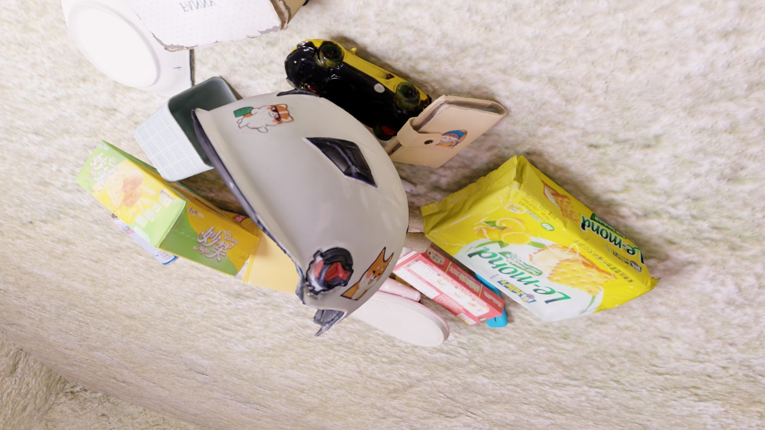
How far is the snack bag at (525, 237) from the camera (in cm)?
63.9
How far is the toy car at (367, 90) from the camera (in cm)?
56.1
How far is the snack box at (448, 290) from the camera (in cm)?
78.9
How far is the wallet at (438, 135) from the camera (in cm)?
56.6
